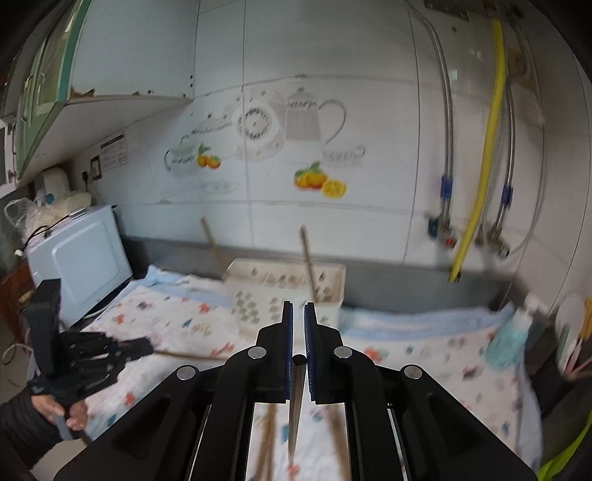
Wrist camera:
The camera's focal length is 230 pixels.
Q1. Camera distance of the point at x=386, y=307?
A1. 0.465 m.

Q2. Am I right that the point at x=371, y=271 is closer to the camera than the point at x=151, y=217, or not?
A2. Yes.

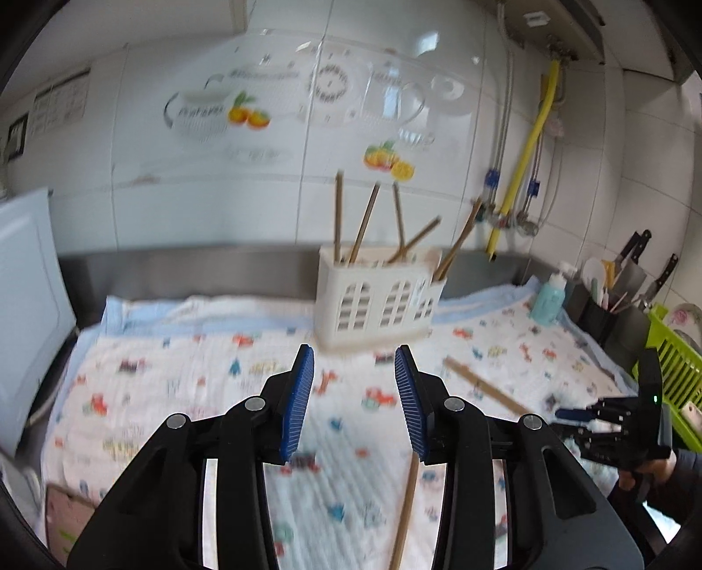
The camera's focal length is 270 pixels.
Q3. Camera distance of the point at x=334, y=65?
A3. 0.322 m.

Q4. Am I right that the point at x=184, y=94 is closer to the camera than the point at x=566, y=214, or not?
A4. Yes.

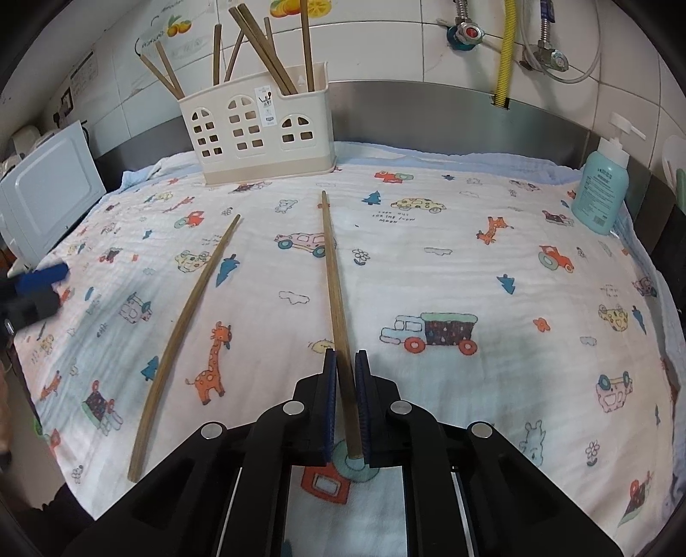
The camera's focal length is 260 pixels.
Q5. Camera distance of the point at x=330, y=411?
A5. 0.081 m.

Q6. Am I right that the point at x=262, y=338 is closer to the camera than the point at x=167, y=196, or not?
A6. Yes.

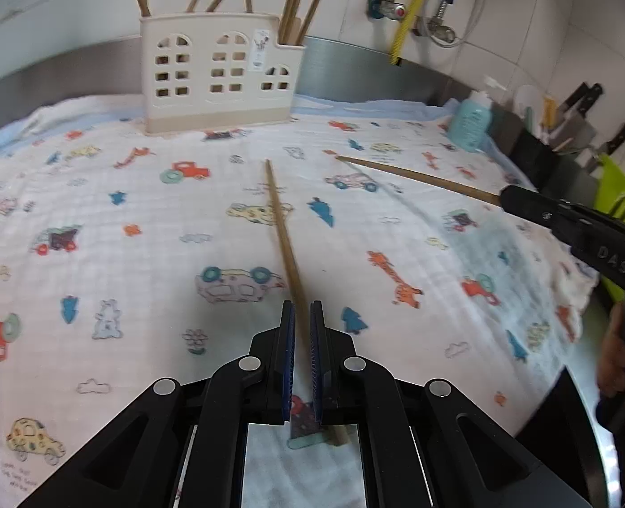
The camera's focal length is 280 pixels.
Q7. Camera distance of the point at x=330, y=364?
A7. 0.078 m.

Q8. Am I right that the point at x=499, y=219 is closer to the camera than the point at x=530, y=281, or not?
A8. No.

